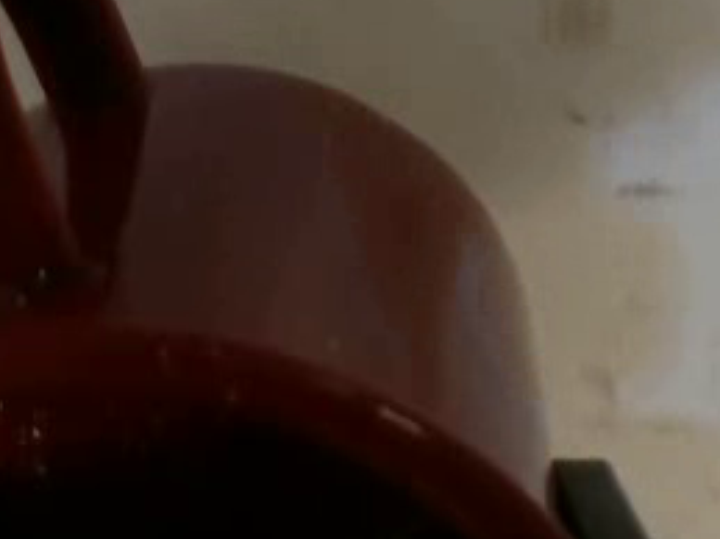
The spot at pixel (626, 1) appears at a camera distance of 23.2 cm.
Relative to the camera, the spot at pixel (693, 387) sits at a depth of 24.5 cm.
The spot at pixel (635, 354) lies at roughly 24.5 cm from the camera.
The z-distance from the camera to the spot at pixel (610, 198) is 23.9 cm.
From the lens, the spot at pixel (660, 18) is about 23.2 cm away.
